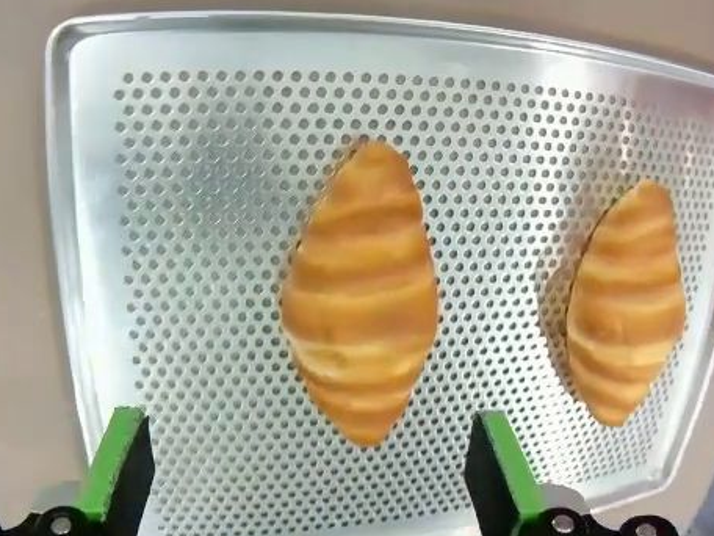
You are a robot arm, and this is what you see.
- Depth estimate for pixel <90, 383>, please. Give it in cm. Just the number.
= 25.7
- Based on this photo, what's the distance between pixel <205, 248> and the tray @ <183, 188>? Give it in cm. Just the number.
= 2.9
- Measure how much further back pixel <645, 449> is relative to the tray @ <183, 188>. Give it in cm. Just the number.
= 13.2
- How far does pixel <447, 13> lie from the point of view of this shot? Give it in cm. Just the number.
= 24.7
